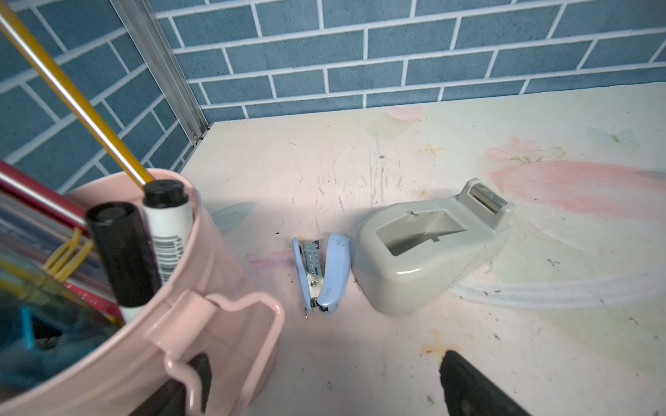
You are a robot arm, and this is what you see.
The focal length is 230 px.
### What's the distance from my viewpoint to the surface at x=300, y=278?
about 0.172 meters

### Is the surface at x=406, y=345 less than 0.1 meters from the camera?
no

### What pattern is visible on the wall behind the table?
The wall has a brick pattern with pale lines between the bricks.

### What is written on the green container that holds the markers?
The container holding the markers is pink rather than green, and no writing is visible on it.

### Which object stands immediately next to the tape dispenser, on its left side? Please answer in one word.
Stapler

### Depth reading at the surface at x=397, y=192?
about 0.246 meters

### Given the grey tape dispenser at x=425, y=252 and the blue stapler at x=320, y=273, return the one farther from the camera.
the blue stapler

